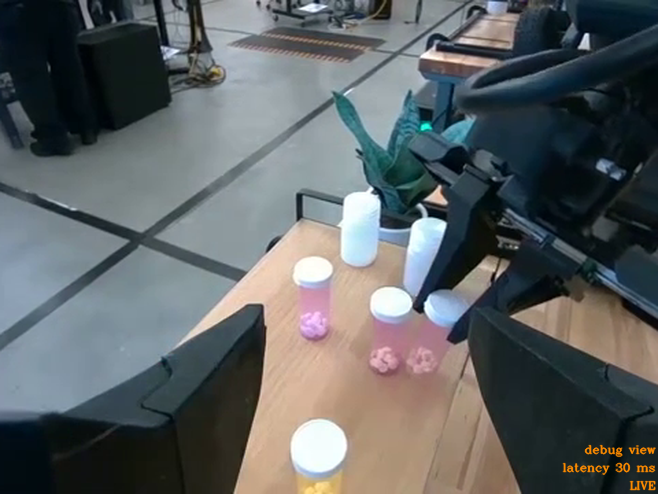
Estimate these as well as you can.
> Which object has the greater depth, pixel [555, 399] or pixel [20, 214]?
Pixel [20, 214].
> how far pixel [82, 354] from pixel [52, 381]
Roughly 0.12 m.
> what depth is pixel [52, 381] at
Roughly 1.43 m.
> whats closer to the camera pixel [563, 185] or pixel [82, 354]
Pixel [563, 185].
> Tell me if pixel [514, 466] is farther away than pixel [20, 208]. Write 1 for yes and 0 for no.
0
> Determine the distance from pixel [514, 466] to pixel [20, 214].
Roughly 2.63 m.
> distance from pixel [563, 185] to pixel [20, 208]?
Roughly 2.64 m.
